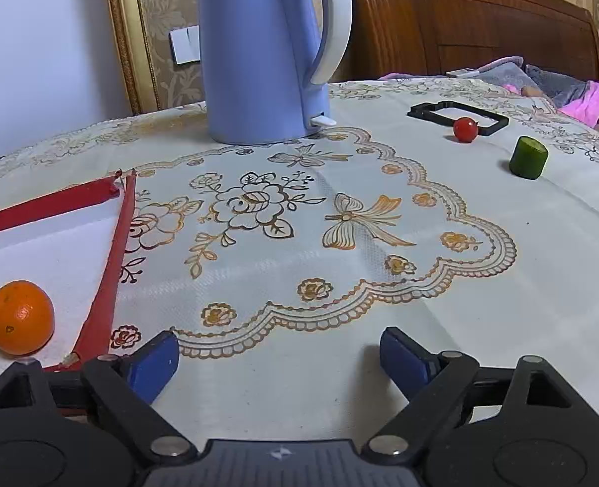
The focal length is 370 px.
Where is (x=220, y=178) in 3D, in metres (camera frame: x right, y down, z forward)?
(-0.071, -0.059, 0.326)

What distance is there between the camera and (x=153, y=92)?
79.4cm

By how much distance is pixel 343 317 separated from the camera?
0.180m

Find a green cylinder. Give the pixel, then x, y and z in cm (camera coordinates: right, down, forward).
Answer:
(529, 157), at (20.6, -7.7, 28.1)

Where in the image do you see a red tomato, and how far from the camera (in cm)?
[464,129], 35.5 cm

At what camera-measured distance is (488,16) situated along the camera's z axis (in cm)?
104.9

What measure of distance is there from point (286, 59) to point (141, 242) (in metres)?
0.235

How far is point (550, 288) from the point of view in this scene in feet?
0.584

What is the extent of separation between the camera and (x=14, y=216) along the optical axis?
251 millimetres

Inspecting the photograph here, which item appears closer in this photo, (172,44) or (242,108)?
(242,108)

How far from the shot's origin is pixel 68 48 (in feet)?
2.349

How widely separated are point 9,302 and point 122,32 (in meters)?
0.786

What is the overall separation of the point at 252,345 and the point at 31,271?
7.49 inches

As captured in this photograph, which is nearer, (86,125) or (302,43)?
(302,43)

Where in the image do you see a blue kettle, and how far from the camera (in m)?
[269,49], 0.340 m

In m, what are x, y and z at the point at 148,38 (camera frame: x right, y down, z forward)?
(-0.350, -0.488, 0.731)

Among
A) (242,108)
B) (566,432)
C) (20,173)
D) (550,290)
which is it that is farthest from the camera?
(20,173)

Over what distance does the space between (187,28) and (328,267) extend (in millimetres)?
808

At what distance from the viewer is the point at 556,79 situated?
1.079 metres

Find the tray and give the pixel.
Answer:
(113, 263)

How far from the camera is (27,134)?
0.762 m
